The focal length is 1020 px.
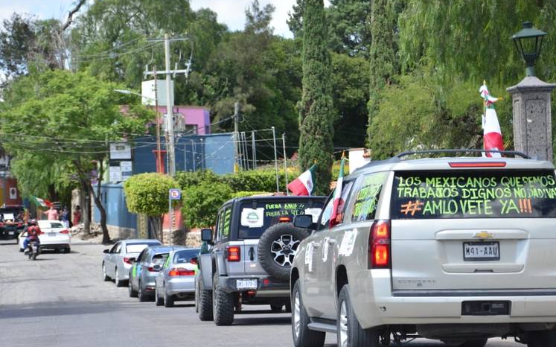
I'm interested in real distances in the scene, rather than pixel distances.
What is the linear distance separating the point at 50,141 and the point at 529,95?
147ft

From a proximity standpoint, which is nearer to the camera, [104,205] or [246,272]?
[246,272]

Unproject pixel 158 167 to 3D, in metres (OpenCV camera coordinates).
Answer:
(-7.03, -0.37, 60.41)

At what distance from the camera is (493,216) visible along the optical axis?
9.53 metres

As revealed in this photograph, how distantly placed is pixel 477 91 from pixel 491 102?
8453 mm

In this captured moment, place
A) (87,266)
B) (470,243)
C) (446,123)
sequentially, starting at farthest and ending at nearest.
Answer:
1. (87,266)
2. (446,123)
3. (470,243)

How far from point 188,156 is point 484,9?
53181 millimetres

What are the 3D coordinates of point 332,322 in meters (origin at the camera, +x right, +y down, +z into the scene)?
(0.60, 1.63, 11.20)

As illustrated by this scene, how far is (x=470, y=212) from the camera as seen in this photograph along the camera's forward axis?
9.56m

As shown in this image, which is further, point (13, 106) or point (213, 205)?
point (13, 106)

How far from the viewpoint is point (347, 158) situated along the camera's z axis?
64.0m

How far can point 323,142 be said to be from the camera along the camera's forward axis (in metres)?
61.7

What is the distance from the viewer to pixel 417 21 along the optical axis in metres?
23.2

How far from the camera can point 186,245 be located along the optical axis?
52614mm

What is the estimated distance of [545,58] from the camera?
21634 mm

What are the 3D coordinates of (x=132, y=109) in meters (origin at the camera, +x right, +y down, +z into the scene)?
(-8.73, -3.85, 61.64)

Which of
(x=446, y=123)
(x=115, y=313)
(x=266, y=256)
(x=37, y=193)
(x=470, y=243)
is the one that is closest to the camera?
(x=470, y=243)

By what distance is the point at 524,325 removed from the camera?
9.66m

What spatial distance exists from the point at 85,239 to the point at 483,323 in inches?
2284

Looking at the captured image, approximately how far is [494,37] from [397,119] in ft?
45.2

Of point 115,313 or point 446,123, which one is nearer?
point 115,313

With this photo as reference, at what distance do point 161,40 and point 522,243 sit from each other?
48.0 metres

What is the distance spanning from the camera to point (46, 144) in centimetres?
5889
